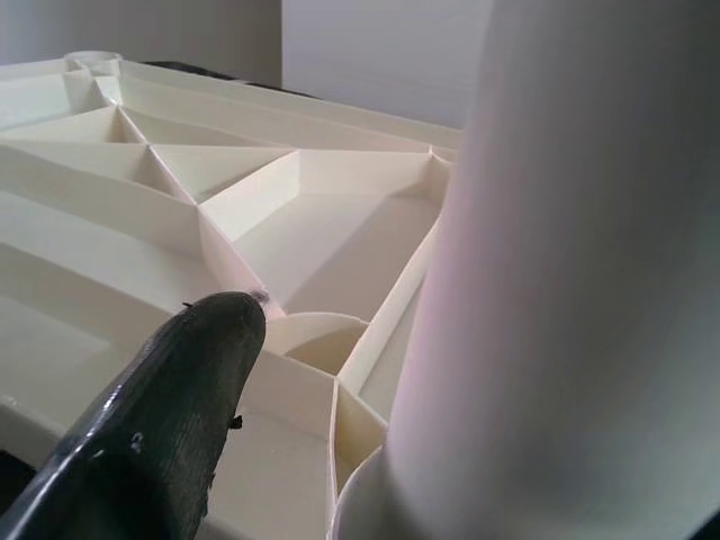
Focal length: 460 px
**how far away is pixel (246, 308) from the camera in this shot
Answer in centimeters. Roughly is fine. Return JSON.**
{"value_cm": 9}

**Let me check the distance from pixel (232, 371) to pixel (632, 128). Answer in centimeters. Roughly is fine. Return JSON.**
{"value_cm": 7}

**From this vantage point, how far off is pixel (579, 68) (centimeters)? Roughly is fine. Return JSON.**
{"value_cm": 3}

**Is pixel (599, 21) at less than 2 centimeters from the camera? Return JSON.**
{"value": false}

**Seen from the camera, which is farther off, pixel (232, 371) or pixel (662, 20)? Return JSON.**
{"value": "pixel (232, 371)"}

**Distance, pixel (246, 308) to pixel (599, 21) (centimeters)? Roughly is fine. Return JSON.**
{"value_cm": 8}

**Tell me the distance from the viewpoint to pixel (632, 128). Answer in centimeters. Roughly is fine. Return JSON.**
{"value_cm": 4}

